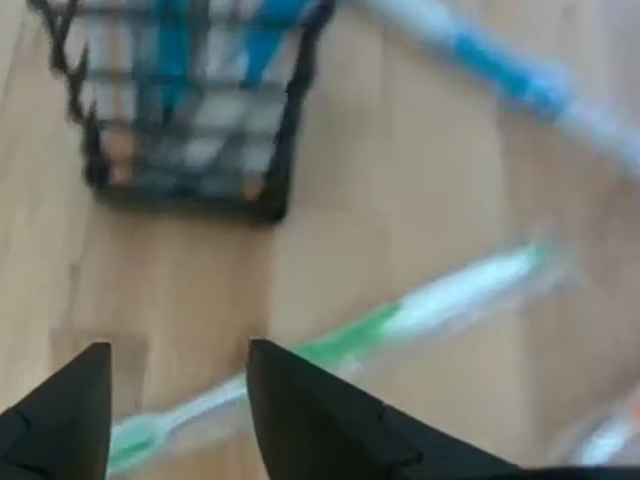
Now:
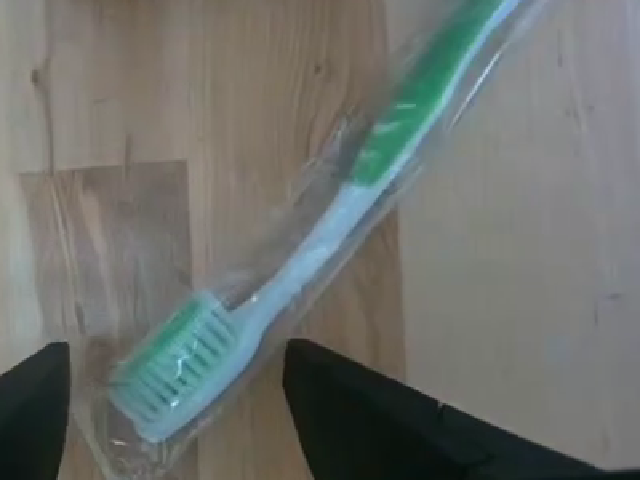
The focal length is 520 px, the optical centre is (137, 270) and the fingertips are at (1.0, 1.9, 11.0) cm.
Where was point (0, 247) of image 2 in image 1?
[29, 367]
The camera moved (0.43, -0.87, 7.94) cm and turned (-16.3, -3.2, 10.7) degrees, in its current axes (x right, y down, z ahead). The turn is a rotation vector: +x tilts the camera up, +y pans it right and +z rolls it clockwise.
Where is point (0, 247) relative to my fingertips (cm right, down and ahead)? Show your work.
In image 1: (29, 367)
Lens distortion: small
With the camera's turn undone = (29, 367) rotated by (16.3, 3.2, -10.7) degrees = (66, 234)
Shift in x = 66 - 0 = 66 px
Pixels from centre = 66 - 137 = -71 px
Depth = (focal length * move right - pixels from centre * move ahead) / shift = (520 * 0.43 - (-71) * 7.94) / 66 = (223.6 - (-563.74)) / 66 = 787.34 / 66 = 11.9 cm
Right of the camera = (x - centre x) * depth / focal length = (0 - 137) * 11.9 / 520 = -3.1 cm
Down from the camera = (y - centre y) * depth / focal length = (247 - 270) * 11.9 / 520 = -0.5 cm
From the fingertips = (right, down, depth) - fingertips = (-3.1, -0.5, 11.9) - (1.0, 1.9, 11.0) = (-4.1, -2.4, 0.9) cm
Would the fingertips close on that exact spot? no
